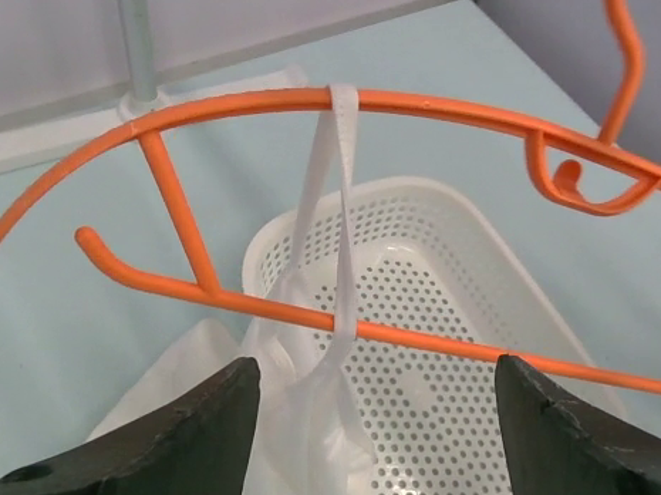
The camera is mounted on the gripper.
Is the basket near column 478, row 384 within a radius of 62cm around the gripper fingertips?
yes
